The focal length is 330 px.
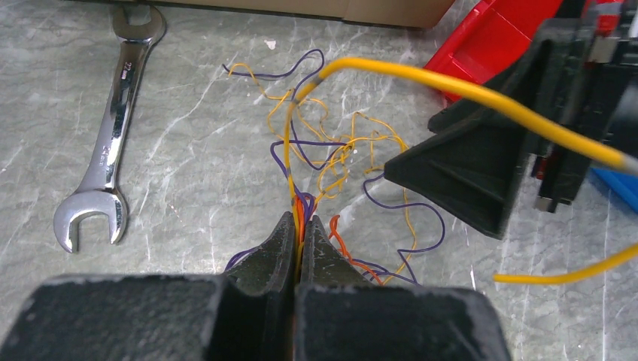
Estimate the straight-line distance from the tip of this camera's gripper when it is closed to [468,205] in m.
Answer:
0.095

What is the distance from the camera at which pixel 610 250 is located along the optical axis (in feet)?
1.037

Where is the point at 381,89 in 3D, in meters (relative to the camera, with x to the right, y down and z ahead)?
(0.063, -0.093, 0.326)

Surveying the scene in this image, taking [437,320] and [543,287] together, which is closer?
[437,320]

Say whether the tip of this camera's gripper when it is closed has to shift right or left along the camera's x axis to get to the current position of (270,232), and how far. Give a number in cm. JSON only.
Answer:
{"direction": "left", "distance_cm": 3.3}

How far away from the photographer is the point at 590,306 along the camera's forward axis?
29.5cm

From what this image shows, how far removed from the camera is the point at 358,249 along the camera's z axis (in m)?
0.274

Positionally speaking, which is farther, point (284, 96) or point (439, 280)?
point (284, 96)

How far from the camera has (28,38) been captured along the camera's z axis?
0.914ft

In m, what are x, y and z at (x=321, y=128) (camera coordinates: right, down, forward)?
(0.003, -0.050, 0.302)

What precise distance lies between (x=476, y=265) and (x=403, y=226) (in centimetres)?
7.5

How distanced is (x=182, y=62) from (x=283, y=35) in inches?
3.99

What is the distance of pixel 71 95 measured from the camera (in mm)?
271

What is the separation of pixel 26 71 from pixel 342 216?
0.961 ft

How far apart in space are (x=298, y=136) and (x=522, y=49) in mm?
293

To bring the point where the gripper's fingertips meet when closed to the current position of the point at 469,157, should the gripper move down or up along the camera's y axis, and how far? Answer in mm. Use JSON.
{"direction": "up", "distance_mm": 31}

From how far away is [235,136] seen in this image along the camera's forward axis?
285mm

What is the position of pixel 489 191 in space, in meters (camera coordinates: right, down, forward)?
(0.087, 0.005, 0.165)

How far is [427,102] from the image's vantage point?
332 mm

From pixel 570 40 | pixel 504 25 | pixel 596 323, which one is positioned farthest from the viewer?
pixel 504 25

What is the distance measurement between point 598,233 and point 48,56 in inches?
21.18

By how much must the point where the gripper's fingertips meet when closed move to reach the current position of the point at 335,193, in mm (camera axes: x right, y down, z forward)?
(21, -8, 136)

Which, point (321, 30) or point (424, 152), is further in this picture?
point (321, 30)

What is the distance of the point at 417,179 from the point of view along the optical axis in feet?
0.650

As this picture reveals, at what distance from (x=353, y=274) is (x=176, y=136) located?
0.796 ft

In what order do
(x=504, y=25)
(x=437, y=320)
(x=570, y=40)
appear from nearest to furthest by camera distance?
(x=437, y=320) < (x=570, y=40) < (x=504, y=25)

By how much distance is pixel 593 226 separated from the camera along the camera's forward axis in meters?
0.321
